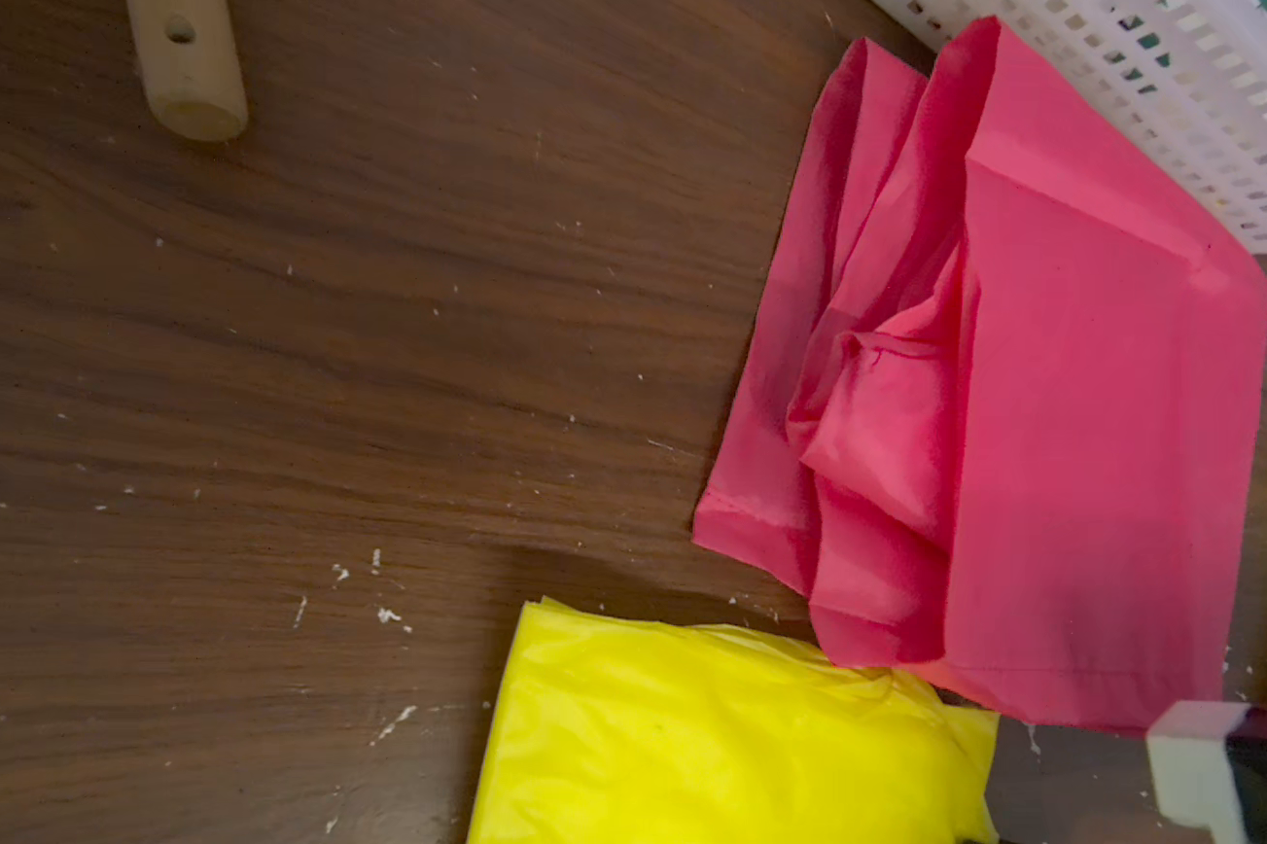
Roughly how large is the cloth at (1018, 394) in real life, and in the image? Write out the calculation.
Real span ≈ 21.6 cm
Edge pixels: (933, 682), (1100, 118)
Apparent span = sqrt((1100 - 933)^2 + (682 - 118)^2) = 588 px
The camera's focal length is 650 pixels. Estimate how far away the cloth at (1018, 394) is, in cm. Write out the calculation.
Depth = focal length * real span / apparent span = 650 * 21.6 / 588 = 23.9 cm
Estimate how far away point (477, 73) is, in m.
0.224
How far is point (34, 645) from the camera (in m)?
0.178
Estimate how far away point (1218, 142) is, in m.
0.246
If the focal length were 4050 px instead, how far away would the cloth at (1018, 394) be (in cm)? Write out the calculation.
Depth = focal length * real span / apparent span = 4050 * 21.6 / 588 = 148.8 cm
